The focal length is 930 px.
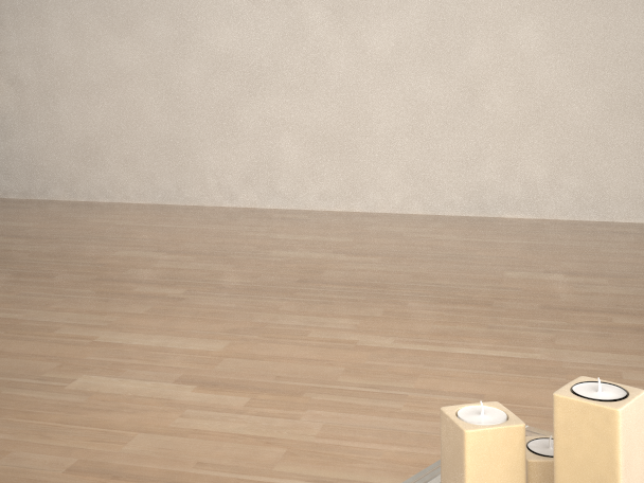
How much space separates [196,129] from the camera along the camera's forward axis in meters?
4.82

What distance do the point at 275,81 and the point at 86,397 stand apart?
274 cm

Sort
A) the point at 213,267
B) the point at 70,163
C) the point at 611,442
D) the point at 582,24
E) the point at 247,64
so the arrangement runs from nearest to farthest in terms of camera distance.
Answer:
the point at 611,442
the point at 213,267
the point at 582,24
the point at 247,64
the point at 70,163

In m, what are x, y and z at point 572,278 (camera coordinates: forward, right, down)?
(3.30, 0.86, 0.12)

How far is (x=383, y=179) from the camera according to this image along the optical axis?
462cm

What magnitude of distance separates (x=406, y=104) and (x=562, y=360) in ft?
7.54

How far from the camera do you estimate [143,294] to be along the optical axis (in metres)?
3.09

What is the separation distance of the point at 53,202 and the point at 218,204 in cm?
91

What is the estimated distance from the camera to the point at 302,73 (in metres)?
4.63

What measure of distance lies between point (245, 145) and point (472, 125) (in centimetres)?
117

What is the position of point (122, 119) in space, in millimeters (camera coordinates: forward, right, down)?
(4923, -1066, -640)

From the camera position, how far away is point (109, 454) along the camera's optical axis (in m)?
1.90

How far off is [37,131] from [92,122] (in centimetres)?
34

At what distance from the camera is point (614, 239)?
3959mm

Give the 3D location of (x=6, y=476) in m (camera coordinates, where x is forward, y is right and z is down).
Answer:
(1.81, -0.57, 0.41)

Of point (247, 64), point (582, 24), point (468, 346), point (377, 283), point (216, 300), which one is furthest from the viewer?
point (247, 64)

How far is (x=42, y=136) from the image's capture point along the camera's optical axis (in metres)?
5.06

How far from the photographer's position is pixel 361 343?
8.46ft

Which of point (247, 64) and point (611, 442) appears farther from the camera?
point (247, 64)

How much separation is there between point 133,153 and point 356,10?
1.42 meters

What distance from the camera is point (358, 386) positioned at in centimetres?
226

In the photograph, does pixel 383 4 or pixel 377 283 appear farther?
pixel 383 4

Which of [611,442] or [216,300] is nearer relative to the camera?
[611,442]
